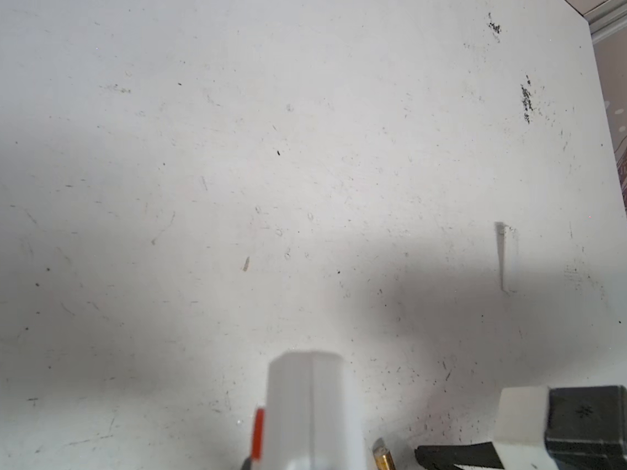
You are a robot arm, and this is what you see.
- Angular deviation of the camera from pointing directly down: 38 degrees
